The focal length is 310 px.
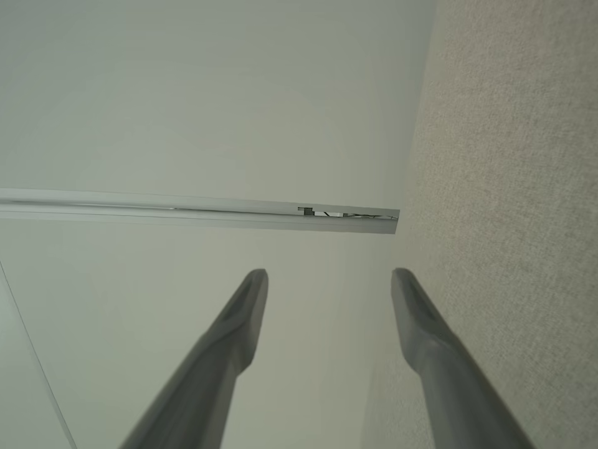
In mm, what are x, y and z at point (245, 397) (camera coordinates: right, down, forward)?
(-164, 529, 915)

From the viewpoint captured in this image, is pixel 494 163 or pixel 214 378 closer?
pixel 214 378

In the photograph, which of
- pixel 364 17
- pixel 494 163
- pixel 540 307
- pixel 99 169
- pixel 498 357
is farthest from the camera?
pixel 99 169

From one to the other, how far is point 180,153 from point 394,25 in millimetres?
515

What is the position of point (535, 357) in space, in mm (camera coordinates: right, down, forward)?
(120, 67, 140)

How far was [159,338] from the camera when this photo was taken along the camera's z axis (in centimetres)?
86.0

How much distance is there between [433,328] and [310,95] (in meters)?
0.659

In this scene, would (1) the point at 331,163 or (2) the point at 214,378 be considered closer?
(2) the point at 214,378

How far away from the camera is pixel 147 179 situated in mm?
732

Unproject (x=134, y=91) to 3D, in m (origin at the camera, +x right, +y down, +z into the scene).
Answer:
(-0.337, -0.273, 0.676)

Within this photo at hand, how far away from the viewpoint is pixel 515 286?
0.161 metres

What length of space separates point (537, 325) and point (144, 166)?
0.764 meters

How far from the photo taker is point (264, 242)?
2.528ft

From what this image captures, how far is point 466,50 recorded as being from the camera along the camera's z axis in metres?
0.254

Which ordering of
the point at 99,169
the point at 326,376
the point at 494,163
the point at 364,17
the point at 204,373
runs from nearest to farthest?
the point at 204,373 → the point at 494,163 → the point at 364,17 → the point at 99,169 → the point at 326,376

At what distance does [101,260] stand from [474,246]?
85.3cm

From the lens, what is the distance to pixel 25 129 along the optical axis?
705 mm

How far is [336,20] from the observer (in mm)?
621

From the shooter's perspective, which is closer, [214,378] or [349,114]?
[214,378]

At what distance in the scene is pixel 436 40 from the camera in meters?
0.340

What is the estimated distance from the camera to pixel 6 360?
2.933 feet

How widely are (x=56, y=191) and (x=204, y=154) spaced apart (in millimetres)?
355

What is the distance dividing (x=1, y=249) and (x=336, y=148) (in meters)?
0.855
